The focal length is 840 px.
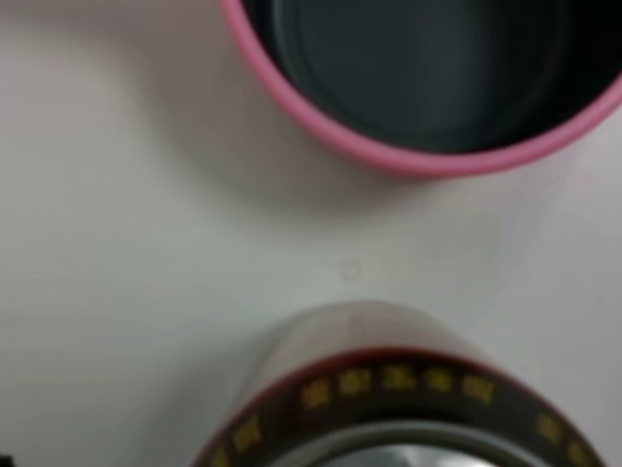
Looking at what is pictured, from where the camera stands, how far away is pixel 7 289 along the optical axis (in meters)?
0.214

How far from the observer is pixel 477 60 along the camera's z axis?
21.1 cm

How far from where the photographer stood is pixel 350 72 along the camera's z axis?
21.1 cm

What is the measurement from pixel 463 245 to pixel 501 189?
0.056 feet

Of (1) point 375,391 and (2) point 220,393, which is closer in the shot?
(1) point 375,391

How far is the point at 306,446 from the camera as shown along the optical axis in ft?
0.334

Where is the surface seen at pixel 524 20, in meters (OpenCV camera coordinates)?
(0.053, -0.053, 0.210)

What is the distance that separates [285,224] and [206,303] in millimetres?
28

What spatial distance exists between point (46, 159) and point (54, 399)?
6.1 cm

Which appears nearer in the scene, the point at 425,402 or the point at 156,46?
the point at 425,402

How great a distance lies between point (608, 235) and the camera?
214 millimetres

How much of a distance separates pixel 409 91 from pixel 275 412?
0.121 metres

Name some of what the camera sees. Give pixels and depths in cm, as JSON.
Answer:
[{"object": "red can", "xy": [371, 398], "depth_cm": 10.5}, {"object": "pink saucepan", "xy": [303, 98], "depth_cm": 14.6}]

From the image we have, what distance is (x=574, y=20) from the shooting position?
204 millimetres

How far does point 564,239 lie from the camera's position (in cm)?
21.4

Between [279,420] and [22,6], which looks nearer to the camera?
[279,420]

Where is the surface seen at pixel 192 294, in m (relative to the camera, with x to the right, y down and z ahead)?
(-0.030, 0.016, 0.214)

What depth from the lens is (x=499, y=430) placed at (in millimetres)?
102
